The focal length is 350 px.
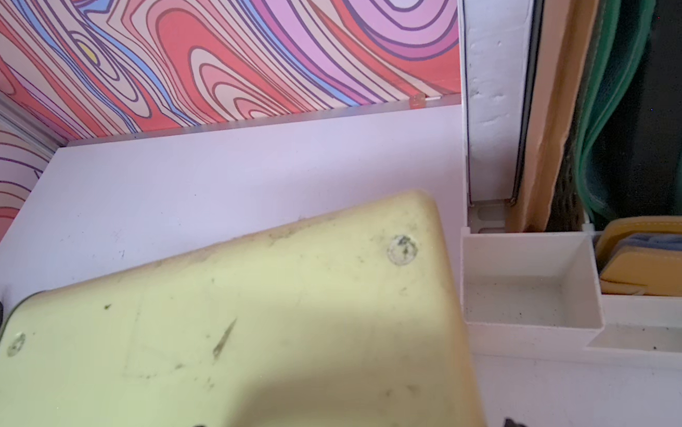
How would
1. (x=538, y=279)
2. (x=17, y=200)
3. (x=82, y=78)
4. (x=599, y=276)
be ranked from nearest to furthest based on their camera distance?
(x=599, y=276)
(x=538, y=279)
(x=82, y=78)
(x=17, y=200)

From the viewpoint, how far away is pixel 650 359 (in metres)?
0.233

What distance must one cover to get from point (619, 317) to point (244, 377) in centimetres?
28.3

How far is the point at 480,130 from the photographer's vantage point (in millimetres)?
274

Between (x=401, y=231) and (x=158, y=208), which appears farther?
(x=158, y=208)

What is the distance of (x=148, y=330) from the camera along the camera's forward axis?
0.132 m

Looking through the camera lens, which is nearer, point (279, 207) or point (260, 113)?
point (279, 207)

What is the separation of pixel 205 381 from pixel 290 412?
34 millimetres

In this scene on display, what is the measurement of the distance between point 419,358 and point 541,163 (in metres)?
0.156

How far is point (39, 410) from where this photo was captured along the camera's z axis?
13.5cm

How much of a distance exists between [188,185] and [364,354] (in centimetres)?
51.7

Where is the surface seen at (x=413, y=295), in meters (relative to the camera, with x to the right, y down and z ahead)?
(0.022, 0.023, 0.102)

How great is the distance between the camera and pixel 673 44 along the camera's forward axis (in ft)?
0.459

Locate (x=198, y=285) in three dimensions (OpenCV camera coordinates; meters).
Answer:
(-0.053, 0.026, 0.134)

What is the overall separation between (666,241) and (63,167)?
88.2 centimetres

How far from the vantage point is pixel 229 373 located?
0.367 feet

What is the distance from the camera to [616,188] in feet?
0.711

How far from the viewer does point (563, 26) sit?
0.454 ft

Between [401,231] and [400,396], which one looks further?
[401,231]

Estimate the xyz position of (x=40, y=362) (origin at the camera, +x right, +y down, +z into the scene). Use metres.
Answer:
(-0.123, 0.058, 0.146)

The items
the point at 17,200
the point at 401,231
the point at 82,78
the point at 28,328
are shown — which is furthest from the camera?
the point at 17,200

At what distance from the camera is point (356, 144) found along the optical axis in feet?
1.566

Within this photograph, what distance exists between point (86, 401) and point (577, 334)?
26.4cm
